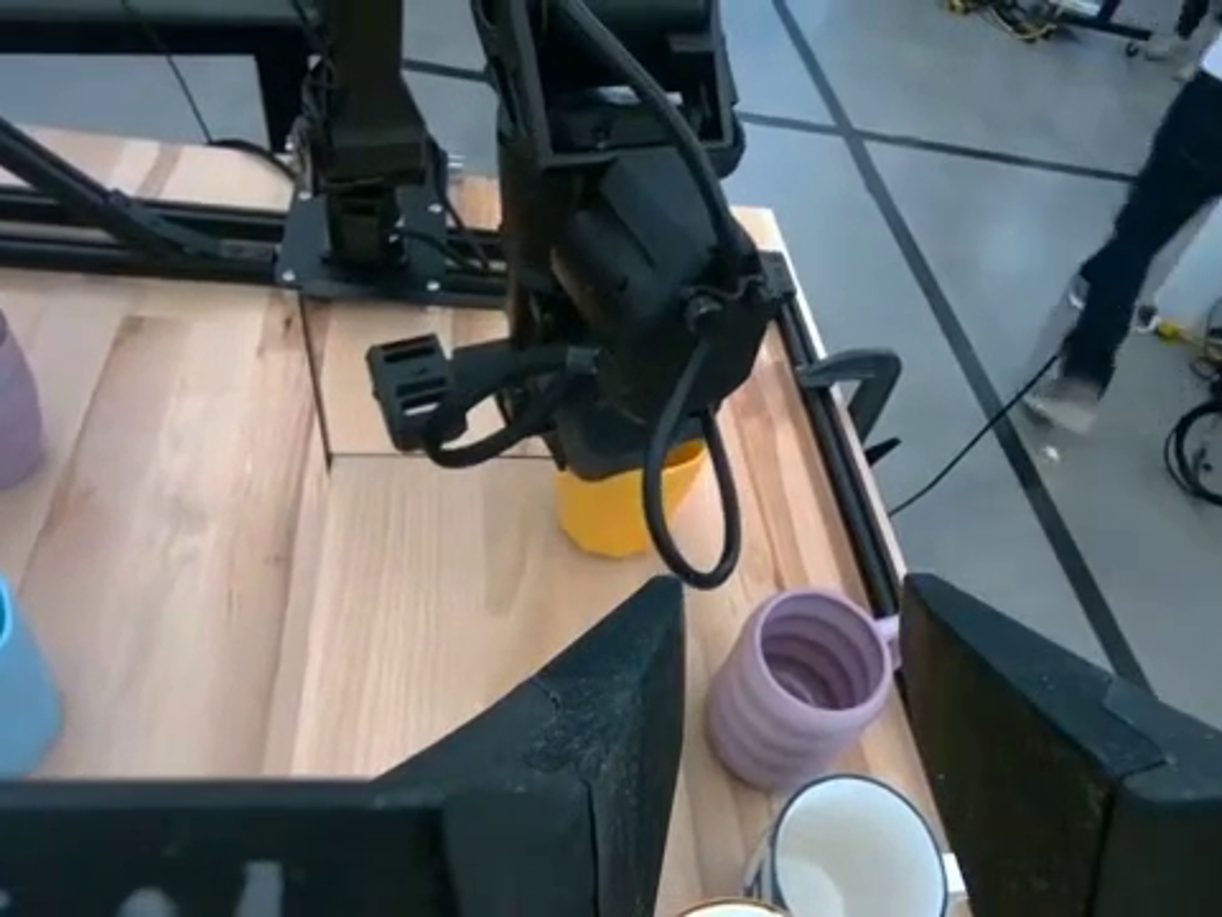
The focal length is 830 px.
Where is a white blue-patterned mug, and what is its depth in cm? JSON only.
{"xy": [851, 862], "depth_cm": 42.9}
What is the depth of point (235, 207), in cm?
67.7
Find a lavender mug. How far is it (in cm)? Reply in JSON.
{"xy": [777, 701], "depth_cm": 43.7}
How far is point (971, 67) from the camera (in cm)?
361.9
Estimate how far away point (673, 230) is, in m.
0.282
